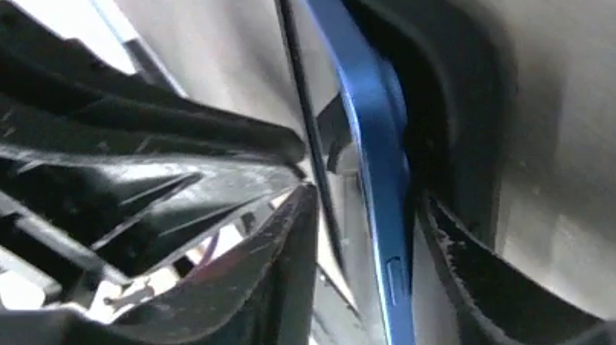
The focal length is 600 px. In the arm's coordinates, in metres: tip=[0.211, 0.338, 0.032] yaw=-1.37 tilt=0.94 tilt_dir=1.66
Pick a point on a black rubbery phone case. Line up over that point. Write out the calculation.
Black rubbery phone case: pixel (459, 68)
Going straight down, the gripper lands at: (423, 161)
Error right in the picture ≈ 0.017 m
Error up in the picture ≈ 0.048 m
Picture right, in the arm's axes = (cos(yaw), sin(yaw)) = (cos(-1.37), sin(-1.37)) = (0.199, -0.980)
Picture up, in the arm's axes = (-sin(yaw), cos(yaw)) = (0.980, 0.199)
Move = error right · picture right + error up · picture up = 0.017 · (0.199, -0.980) + 0.048 · (0.980, 0.199) = (0.050, -0.007) m
Target = tip + move = (0.211, 0.338) + (0.050, -0.007) = (0.261, 0.331) m
Length of the move = √(0.050² + (-0.007)²) = 0.050 m
Lined up to begin with (within 0.02 m)? 0.050 ≥ 0.02, so no
